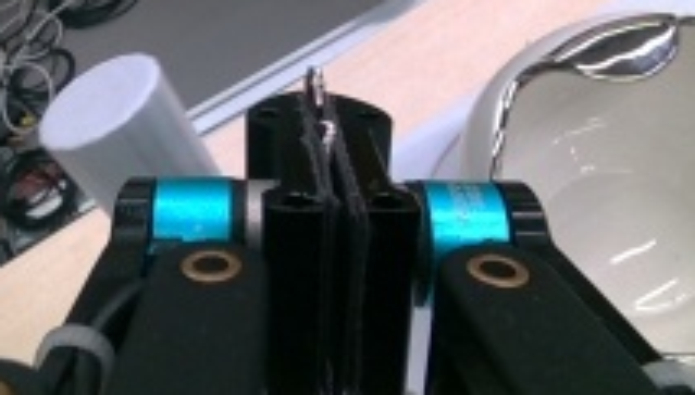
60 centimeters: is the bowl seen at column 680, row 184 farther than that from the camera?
Nope
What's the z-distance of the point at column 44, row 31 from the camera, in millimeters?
That's 1388 millimeters.
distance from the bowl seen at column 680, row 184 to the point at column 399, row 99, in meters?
approx 0.156 meters
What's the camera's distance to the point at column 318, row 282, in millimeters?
86 millimeters, roughly.
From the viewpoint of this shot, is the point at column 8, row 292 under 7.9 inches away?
Nope
